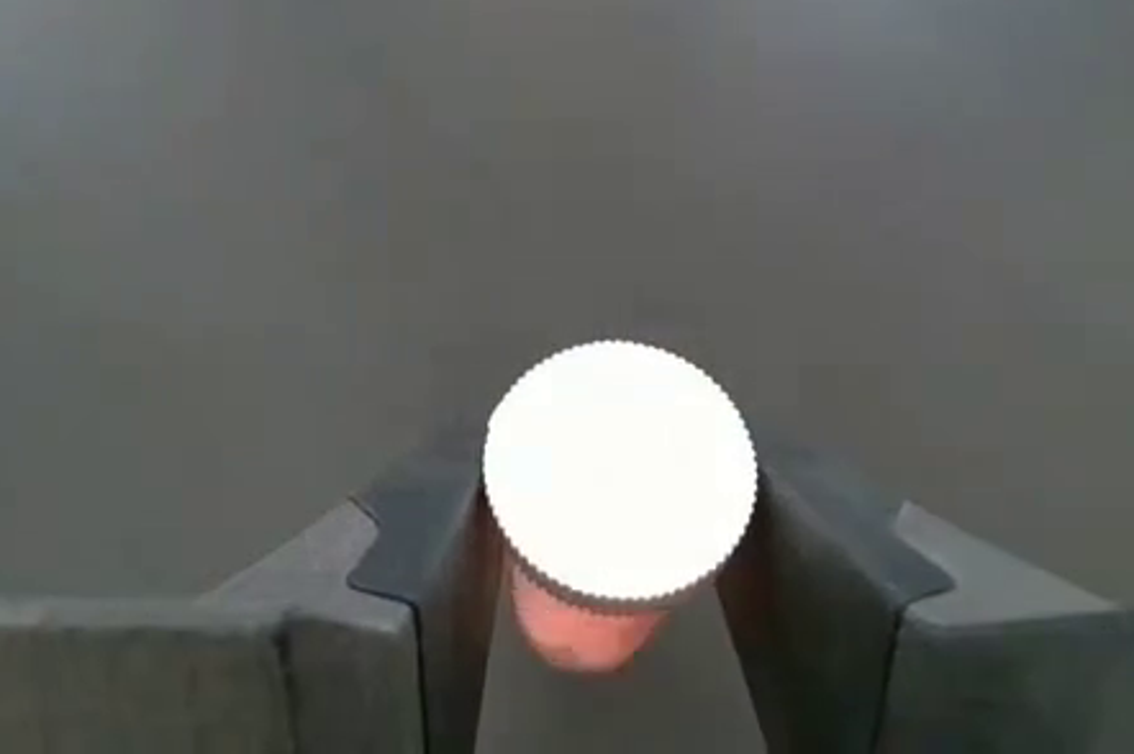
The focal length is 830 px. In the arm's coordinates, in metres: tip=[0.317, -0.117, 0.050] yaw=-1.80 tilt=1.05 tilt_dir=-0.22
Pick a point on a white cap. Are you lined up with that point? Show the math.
White cap: at (622, 455)
Going straight down, the gripper lands at: (593, 444)
Error right in the image ≈ 0.002 m
Error up in the image ≈ -0.012 m
Image right, in the arm's axes = (cos(yaw), sin(yaw)) = (cos(-1.80), sin(-1.80)) = (-0.227, -0.974)
Image up, in the arm's axes = (-sin(yaw), cos(yaw)) = (0.974, -0.227)
Move = error right * image right + error up * image up = 0.002 * (-0.227, -0.974) + (-0.012) * (0.974, -0.227) = (-0.012, 0.001) m
New position = tip + move = (0.317, -0.117) + (-0.012, 0.001) = (0.305, -0.116) m
Length of the move = sqrt((-0.012)^2 + 0.001^2) = 0.012 m
Lined up (within 0.02 m)? 0.012 < 0.02, so yes
